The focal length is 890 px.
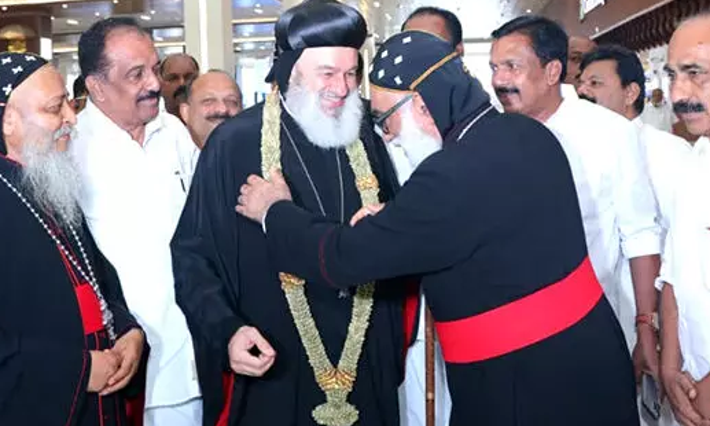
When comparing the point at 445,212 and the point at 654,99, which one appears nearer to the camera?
the point at 445,212

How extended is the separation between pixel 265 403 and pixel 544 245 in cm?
91

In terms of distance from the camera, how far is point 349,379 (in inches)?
98.3

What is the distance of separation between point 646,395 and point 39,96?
2.18m

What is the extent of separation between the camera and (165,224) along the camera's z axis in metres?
2.99

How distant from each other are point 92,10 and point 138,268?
22.0 metres

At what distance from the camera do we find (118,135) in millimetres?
2968

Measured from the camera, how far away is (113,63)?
2930 mm

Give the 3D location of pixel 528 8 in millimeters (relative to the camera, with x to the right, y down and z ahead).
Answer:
(5429, -6401, 27698)

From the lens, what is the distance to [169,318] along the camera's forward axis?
2.91 meters

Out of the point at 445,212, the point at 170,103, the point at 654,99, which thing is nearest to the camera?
the point at 445,212

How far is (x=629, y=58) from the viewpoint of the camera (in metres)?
4.94

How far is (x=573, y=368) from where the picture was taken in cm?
217

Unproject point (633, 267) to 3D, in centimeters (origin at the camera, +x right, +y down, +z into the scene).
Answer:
(107, 21, 342)

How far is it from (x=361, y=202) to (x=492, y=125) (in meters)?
0.62

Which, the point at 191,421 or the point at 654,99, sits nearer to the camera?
the point at 191,421

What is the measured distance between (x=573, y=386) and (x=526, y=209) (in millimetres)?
457

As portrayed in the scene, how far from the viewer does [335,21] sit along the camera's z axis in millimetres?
2605

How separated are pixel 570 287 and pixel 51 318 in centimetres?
131

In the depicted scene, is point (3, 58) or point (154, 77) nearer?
point (3, 58)

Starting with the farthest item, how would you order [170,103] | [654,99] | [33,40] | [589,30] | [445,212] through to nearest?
1. [33,40]
2. [589,30]
3. [654,99]
4. [170,103]
5. [445,212]

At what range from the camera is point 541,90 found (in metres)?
3.48

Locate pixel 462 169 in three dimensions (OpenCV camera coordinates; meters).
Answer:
(0.24, -0.10, 2.03)
